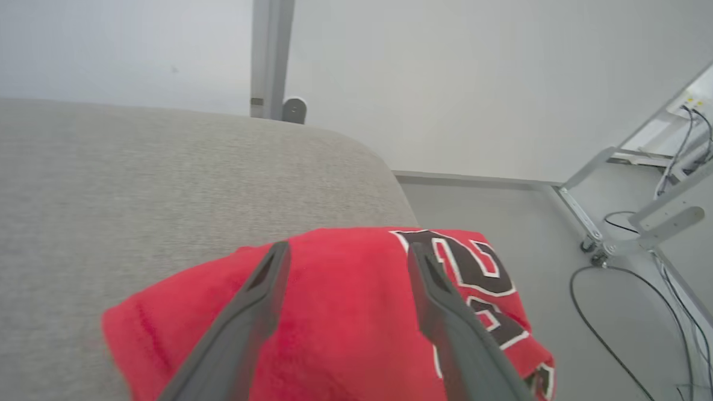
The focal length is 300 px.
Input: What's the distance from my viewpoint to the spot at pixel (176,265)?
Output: approx. 7.5 inches
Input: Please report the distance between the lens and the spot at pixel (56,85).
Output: approx. 13.8 inches
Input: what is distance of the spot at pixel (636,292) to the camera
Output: approx. 32.4 inches
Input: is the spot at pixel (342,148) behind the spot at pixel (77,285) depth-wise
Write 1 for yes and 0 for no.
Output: 1
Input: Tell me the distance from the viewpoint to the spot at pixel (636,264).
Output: approx. 35.5 inches
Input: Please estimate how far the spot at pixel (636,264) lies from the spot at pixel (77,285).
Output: approx. 49.7 inches
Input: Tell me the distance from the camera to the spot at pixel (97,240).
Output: approx. 7.2 inches
